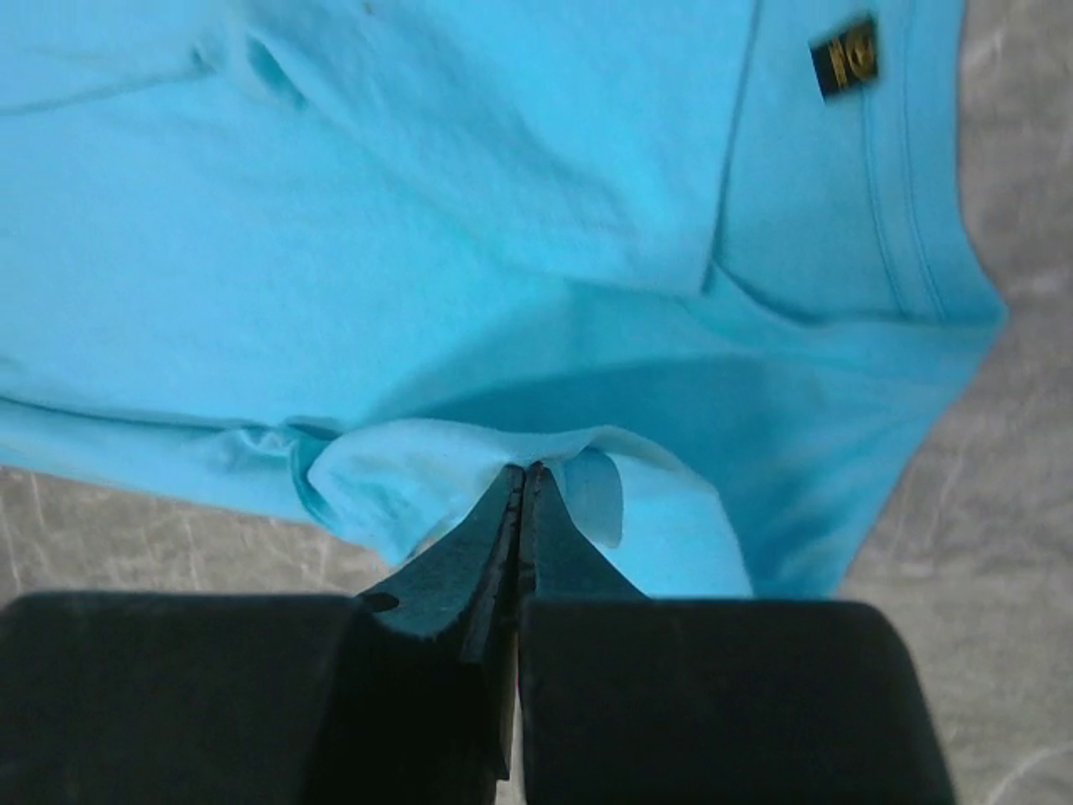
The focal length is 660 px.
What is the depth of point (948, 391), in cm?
20.4
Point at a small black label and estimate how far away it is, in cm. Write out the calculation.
Pixel: (847, 59)
Edges: (838, 33), (859, 84)
Size in the image = √((859 − 838)² + (84 − 33)²) = 55 px
Real size ≈ 1.5 cm
Distance = focal length × real size / size in the image = 660 × 1.5 / 55 = 18.0 cm
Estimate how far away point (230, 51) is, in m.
0.228
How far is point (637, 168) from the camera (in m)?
0.206
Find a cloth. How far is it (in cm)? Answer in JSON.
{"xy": [344, 259], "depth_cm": 24.8}
